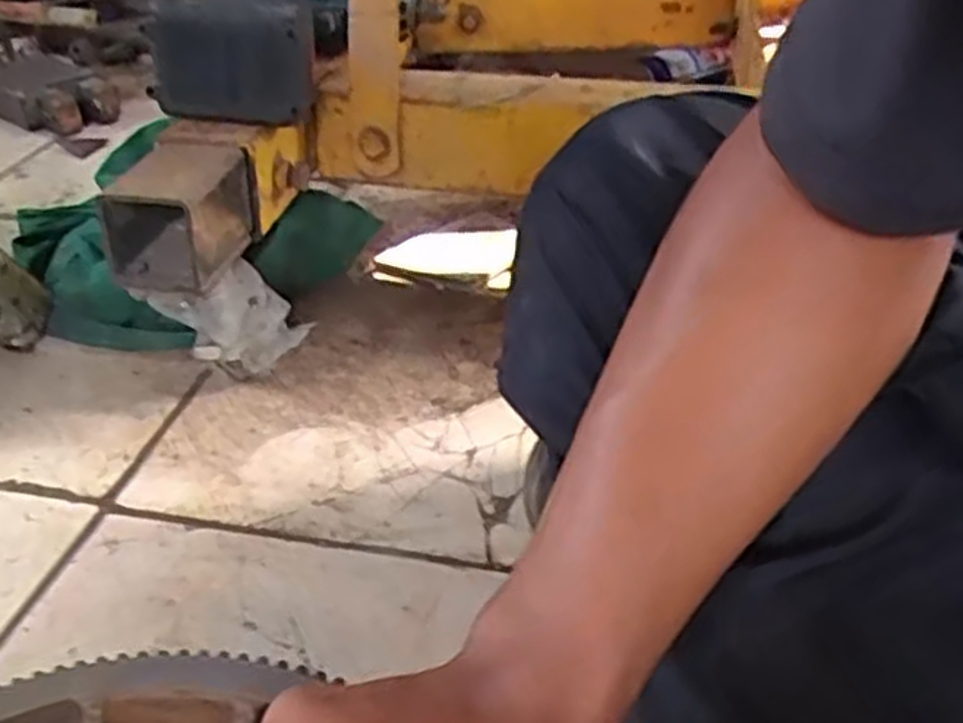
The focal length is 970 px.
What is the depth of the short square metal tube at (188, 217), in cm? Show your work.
Endpoints: (100, 218), (256, 218)
Physical size ≈ 10.3 cm
Size in the image = 256 − 100 = 156 px
Distance = focal length × physical size / size in the image = 970 × 10.3 / 156 = 64.0 cm
